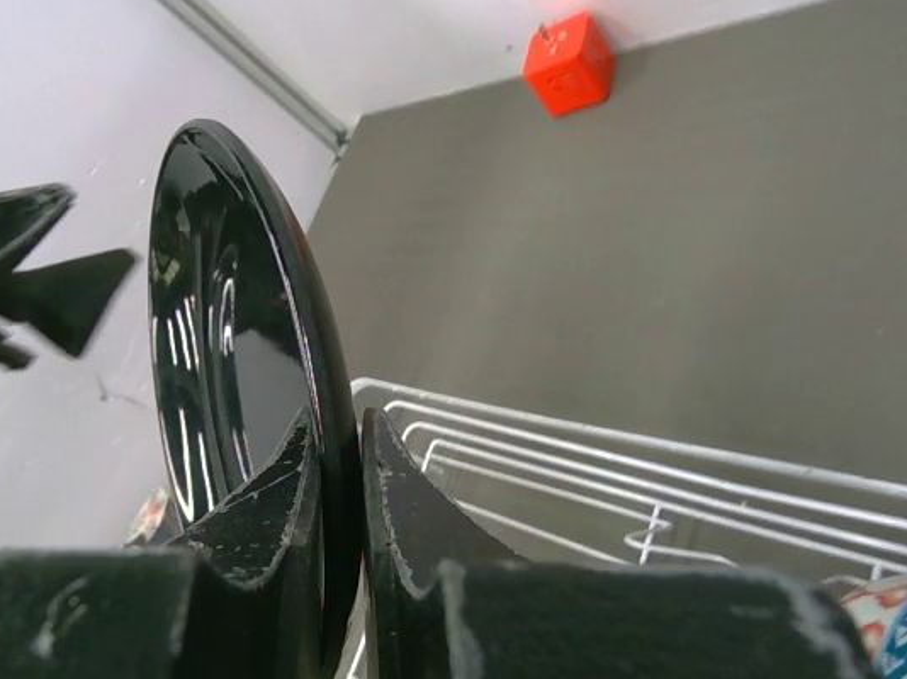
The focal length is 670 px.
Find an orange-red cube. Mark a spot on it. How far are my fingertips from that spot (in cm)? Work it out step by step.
Where the fingertips would meet: at (348, 422), depth ≈ 14.9 cm
Orange-red cube: at (571, 58), depth ≈ 58.8 cm
Forward = object depth - fingertip depth = 58.8 - 14.9 = 43.9 cm
Right of the fingertips ≈ 18.7 cm
Down from the fingertips ≈ -26.3 cm
Distance = sqrt(forward^2 + right^2 + down^2) = sqrt(43.9^2 + 18.7^2 + (-26.3)^2) = 54.5 cm
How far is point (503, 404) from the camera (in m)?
0.544
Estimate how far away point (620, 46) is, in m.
0.633
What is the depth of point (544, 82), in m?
0.620
